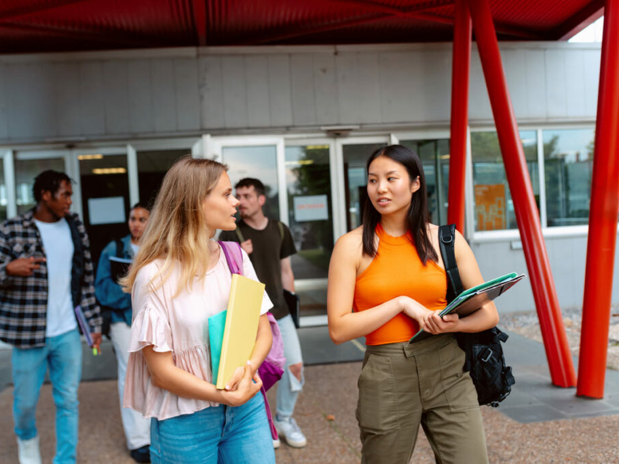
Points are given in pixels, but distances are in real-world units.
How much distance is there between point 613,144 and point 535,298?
5.22 feet

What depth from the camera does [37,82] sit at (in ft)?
24.9

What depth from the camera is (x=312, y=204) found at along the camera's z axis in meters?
8.38

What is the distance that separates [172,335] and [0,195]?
7.33 meters

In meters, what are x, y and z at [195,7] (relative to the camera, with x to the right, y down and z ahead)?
(-1.36, -2.66, 6.48)

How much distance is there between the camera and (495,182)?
8.81 meters

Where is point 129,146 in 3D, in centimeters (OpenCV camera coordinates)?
(-259, -123, 783)

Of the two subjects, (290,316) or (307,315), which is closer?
(290,316)

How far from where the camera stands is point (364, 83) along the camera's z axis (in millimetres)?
8147

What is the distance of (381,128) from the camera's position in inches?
326

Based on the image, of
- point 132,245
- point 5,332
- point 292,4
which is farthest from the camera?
point 292,4

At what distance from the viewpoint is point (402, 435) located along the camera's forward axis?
85.2 inches

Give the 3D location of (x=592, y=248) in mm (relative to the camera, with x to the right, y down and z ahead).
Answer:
(2350, 139, 4586)

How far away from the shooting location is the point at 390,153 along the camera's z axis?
2211 millimetres

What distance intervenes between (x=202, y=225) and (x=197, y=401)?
2.03 ft

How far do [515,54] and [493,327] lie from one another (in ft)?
24.3

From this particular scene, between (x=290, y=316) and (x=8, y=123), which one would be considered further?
(x=8, y=123)

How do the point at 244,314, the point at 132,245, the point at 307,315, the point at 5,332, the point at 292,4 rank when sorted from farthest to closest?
the point at 307,315 > the point at 292,4 > the point at 132,245 > the point at 5,332 > the point at 244,314

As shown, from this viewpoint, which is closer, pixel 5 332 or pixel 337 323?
pixel 337 323

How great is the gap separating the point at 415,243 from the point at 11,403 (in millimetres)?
4840

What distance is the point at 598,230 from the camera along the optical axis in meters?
4.51

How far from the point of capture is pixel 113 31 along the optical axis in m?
7.54

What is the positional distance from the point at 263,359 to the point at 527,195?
3.99 metres
